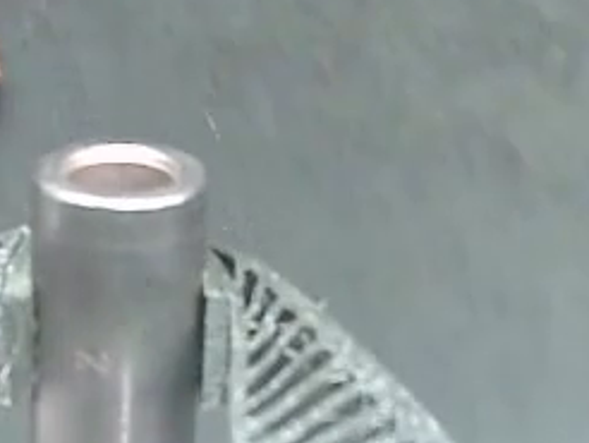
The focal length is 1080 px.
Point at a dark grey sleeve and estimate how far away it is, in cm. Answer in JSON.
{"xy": [118, 334], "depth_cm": 11.4}
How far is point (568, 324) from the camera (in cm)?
25.1
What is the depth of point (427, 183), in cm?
25.5
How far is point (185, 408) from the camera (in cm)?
12.1
